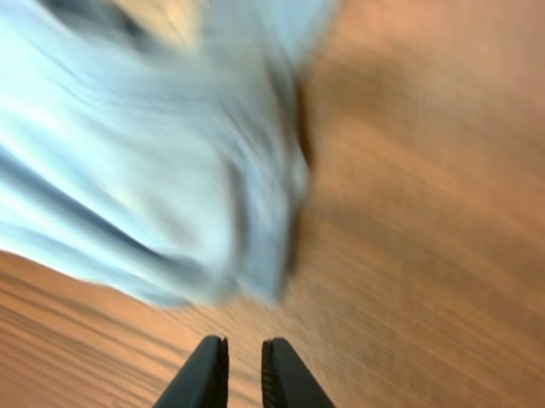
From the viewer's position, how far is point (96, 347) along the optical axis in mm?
204

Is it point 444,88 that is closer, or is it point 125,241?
point 444,88

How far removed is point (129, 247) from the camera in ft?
0.564

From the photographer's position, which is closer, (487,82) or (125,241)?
(487,82)

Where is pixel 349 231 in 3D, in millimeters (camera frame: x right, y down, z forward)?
(29, 10, 166)

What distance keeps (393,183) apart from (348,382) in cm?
8.6

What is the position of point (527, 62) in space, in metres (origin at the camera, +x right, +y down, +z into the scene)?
(0.081, -0.045, 0.142)

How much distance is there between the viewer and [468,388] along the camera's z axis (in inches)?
6.78

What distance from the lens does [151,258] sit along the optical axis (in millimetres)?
172

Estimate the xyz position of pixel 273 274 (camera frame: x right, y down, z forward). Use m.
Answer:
(0.000, 0.029, 0.175)

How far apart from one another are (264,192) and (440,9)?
0.275 ft

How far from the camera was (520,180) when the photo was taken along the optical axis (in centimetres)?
15.1

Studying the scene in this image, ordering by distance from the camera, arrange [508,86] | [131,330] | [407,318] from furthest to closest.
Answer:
[131,330], [407,318], [508,86]

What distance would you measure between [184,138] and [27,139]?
0.069 meters

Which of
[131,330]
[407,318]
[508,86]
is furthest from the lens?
[131,330]

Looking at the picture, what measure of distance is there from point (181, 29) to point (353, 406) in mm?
165

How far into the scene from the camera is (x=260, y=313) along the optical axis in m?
0.182

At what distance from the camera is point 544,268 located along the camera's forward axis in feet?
0.512

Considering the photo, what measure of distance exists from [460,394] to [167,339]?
124 millimetres

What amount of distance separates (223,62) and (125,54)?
1.46 inches

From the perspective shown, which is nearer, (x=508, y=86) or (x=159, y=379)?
(x=508, y=86)

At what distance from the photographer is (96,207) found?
16.9 cm

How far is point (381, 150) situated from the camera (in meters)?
0.157
